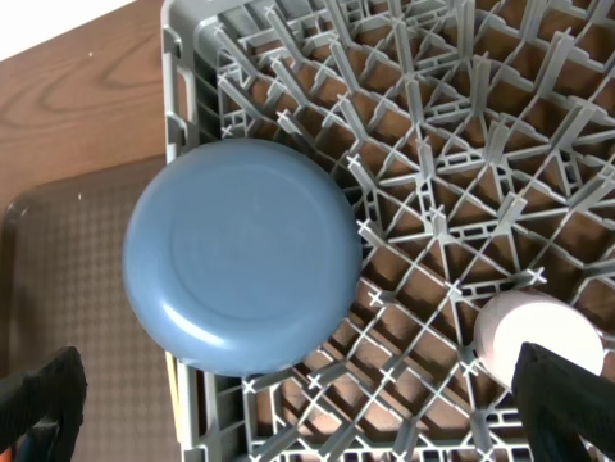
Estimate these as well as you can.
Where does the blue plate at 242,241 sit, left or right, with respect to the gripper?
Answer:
left
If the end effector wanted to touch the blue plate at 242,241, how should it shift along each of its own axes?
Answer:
Left 4.5 cm, down 6.6 cm, forward 20.5 cm
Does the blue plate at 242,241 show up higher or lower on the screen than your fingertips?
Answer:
Higher
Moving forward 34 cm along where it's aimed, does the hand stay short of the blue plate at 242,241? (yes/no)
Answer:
No
